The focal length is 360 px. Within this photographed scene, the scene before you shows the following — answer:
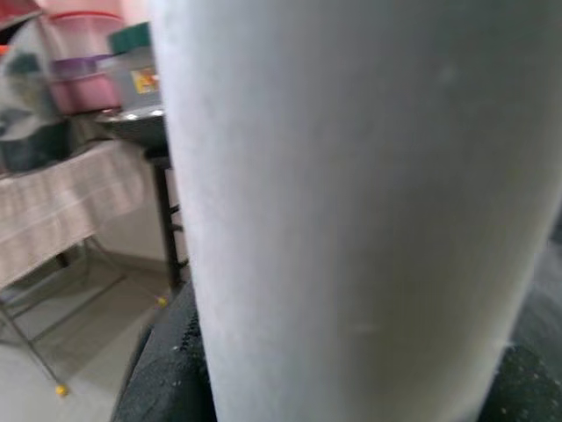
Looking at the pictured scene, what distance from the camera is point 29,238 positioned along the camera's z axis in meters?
0.834

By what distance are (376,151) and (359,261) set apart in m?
0.014

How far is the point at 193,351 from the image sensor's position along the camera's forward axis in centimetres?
6.4

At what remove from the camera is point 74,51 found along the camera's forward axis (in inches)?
38.66

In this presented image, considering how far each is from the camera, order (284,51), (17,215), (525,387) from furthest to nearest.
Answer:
(17,215), (525,387), (284,51)

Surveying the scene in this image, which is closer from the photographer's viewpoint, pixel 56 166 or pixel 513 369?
pixel 513 369

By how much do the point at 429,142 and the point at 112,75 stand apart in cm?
95.3

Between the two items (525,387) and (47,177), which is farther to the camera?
(47,177)

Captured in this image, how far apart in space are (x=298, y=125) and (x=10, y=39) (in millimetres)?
1055

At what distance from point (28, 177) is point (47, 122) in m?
0.149

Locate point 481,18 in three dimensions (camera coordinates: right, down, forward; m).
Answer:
(0.021, -0.020, 0.037)

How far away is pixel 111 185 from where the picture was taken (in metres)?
0.994

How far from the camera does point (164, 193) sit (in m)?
0.992

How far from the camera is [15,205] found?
80.6 cm

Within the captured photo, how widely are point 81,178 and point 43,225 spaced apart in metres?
0.148

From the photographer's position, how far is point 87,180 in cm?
93.5

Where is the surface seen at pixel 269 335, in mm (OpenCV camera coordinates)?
(-2, 19, 53)

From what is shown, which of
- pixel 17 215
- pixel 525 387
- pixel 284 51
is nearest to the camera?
pixel 284 51

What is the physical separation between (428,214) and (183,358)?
0.048 metres

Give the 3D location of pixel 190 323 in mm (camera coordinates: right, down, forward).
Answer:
(-18, 22, 67)

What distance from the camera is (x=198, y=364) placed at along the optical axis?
6.3 centimetres

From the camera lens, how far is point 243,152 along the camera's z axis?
0.149 feet

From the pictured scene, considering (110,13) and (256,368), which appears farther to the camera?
(110,13)
